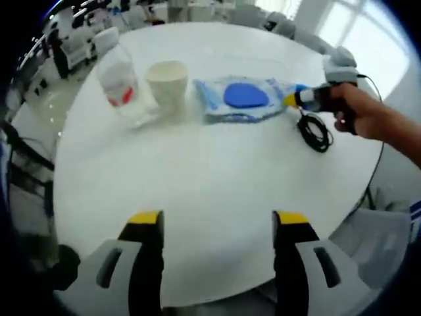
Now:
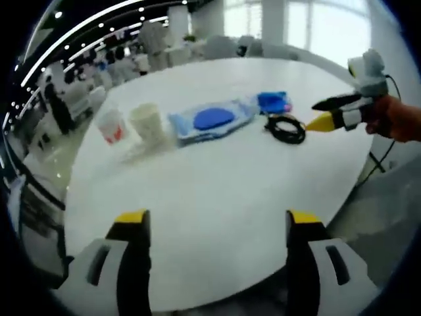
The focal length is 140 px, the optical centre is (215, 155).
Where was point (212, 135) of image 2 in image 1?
[246, 117]
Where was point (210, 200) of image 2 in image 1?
[235, 199]
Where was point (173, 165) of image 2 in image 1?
[195, 146]
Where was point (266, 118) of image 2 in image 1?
[299, 114]
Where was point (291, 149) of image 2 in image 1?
[316, 156]
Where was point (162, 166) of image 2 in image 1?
[180, 145]
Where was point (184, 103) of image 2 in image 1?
[211, 67]
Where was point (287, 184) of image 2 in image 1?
[305, 194]
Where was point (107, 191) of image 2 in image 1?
[106, 166]
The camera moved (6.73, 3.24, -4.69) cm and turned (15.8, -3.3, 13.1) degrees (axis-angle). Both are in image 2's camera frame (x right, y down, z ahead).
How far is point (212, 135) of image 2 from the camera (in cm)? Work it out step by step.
Same point in image 1: (246, 117)
Lens distortion: small
Corrected for the turn = (246, 117) rotated by (-15.8, 3.3, -13.1) degrees = (248, 149)
Shift in x = 248 - 212 = 36 px
Pixels from centre = 248 - 215 = 33 px
Depth = (focal length * move right - pixels from centre * move ahead) / shift = (140 * 6.73 - 33 * (-4.69)) / 36 = (942.2 - (-154.77)) / 36 = 1096.97 / 36 = 30.5 cm
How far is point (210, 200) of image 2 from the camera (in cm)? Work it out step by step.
Same point in image 1: (235, 199)
Lens distortion: small
Corrected for the turn = (235, 199) rotated by (-15.8, 3.3, -13.1) degrees = (262, 239)
Shift in x = 262 - 210 = 52 px
Pixels from centre = 262 - 215 = 47 px
Depth = (focal length * move right - pixels from centre * move ahead) / shift = (140 * 6.73 - 47 * (-4.69)) / 52 = (942.2 - (-220.43)) / 52 = 1162.63 / 52 = 22.4 cm
